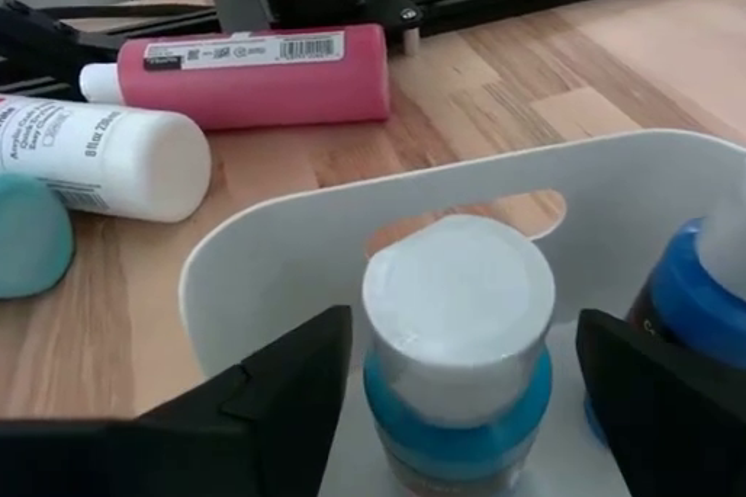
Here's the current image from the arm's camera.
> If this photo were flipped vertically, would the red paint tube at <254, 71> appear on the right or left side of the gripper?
left
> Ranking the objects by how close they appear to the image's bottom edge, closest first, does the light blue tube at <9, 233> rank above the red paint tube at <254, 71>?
yes
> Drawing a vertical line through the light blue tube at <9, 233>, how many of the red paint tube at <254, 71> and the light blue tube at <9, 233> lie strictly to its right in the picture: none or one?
one
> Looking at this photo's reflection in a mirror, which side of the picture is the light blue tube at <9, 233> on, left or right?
right
